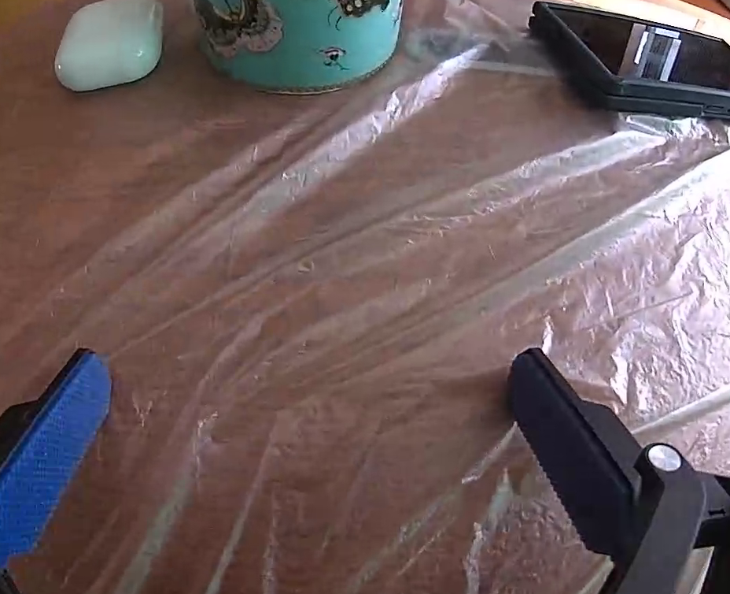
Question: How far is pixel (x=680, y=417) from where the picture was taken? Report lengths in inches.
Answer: approximately 4.6 inches

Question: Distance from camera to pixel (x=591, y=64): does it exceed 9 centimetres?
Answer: yes

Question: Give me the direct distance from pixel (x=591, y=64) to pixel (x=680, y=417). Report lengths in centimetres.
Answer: approximately 13.5 centimetres

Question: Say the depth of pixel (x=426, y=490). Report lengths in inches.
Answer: approximately 4.1 inches

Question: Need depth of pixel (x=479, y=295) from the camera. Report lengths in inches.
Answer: approximately 5.1 inches

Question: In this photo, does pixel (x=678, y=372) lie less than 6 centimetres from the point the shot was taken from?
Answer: no

